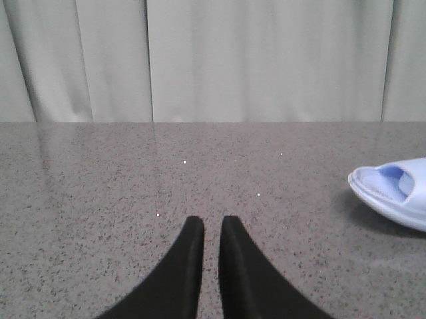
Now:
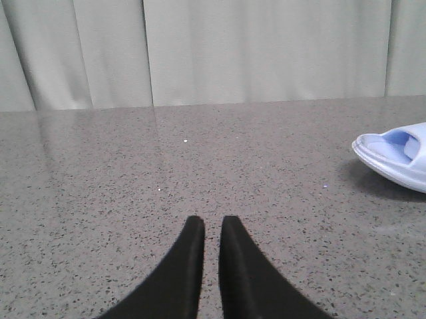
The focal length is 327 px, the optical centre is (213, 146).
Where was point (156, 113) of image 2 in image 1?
[156, 130]
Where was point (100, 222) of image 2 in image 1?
[99, 249]
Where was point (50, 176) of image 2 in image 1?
[50, 196]
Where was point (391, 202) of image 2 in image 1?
[384, 237]
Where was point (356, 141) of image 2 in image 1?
[352, 175]
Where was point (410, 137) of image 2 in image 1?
[404, 173]
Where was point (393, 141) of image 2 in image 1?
[388, 174]
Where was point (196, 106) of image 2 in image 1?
[196, 123]
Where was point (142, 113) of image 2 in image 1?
[141, 129]
